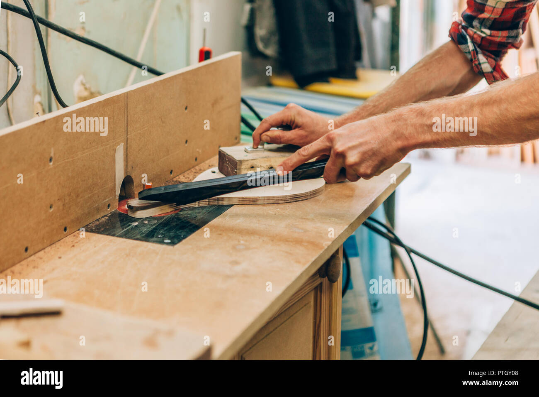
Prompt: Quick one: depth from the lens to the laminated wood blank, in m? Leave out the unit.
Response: 1.36

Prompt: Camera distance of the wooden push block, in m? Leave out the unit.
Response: 1.43

